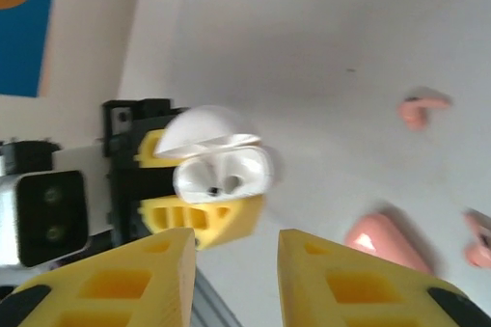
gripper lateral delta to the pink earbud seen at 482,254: 14.1 cm to the right
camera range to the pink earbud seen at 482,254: 21.2 cm
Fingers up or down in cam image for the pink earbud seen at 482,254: Down
